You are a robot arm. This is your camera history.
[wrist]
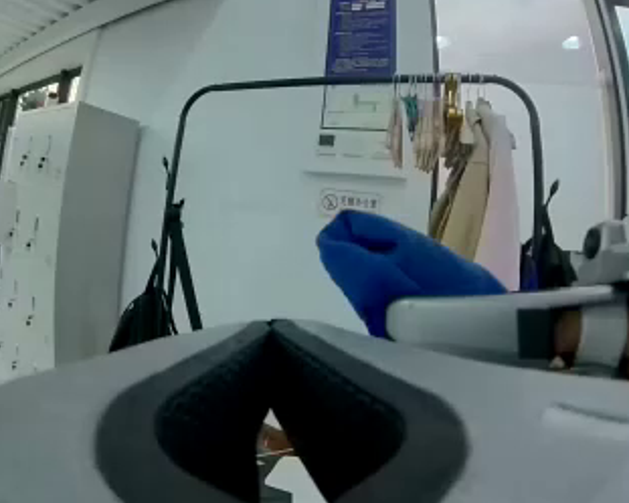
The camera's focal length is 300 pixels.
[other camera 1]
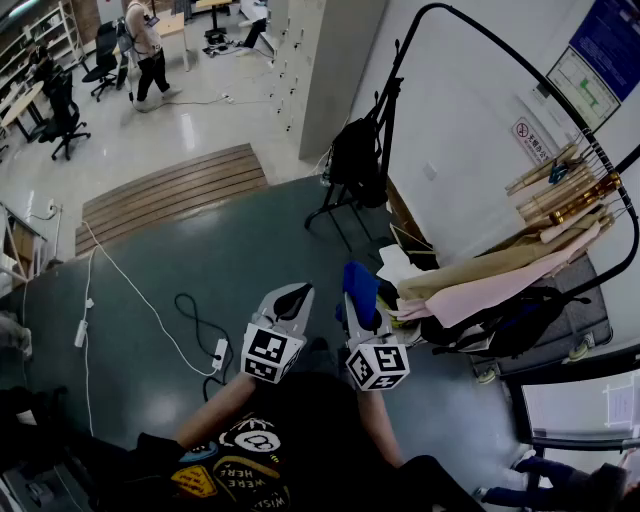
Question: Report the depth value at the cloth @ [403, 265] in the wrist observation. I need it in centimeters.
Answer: 16

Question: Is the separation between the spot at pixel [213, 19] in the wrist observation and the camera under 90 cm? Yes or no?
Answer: no

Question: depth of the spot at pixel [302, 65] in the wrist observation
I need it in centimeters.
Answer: 119

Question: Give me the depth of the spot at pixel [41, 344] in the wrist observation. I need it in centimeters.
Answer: 132

